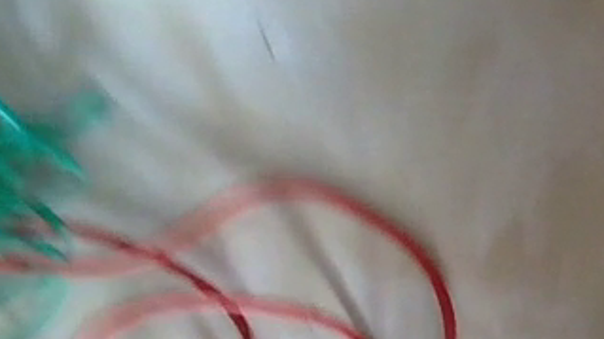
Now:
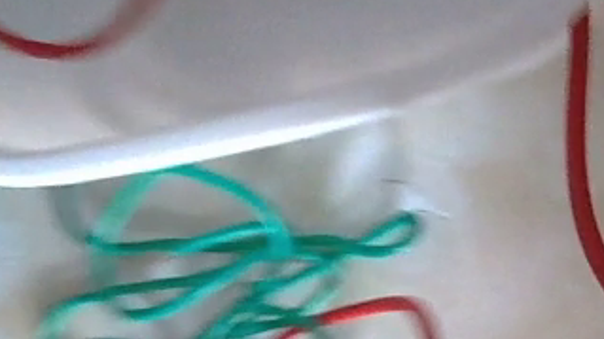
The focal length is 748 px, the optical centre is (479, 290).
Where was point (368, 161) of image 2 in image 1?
[243, 10]
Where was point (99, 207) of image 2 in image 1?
out of view
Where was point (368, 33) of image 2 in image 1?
out of view
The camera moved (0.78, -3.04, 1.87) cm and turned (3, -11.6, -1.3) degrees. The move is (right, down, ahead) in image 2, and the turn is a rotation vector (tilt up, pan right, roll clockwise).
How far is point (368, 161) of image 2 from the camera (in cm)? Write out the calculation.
Same point in image 1: (243, 10)
Lens distortion: small
With the camera's turn undone = (243, 10) rotated by (-3, 11.6, 1.3) degrees = (410, 61)
Parallax in y = 61 - 161 = -100 px
Pixels from centre = 61 - 290 = -229 px
Depth = (focal length × move down - pixels from centre × move ahead) / parallax = (748 × (-3.04) - (-229) × 1.87) / (-100) = (-2273.92 - (-428.23)) / (-100) = -1845.69 / (-100) = 18.5 cm
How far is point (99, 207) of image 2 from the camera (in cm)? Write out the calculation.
Same point in image 1: out of view, so can't triangulate
Depth by eye ≈ 20.5 cm
